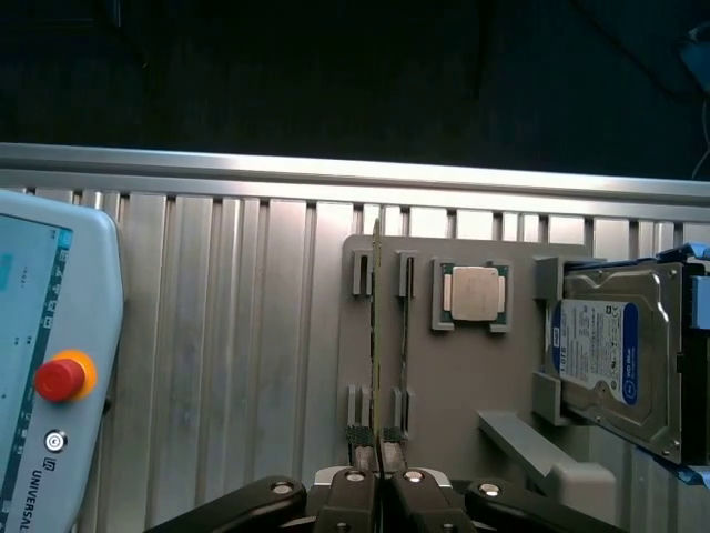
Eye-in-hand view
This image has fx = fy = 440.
4 inches wide hole, the square silver processor at (477, 302) pass or not
Return a boolean. True
Identify the one closer to the camera: the square silver processor at (477, 302) or the hard drive at (627, 354). Tell me briefly. Pretty sure it's the hard drive.
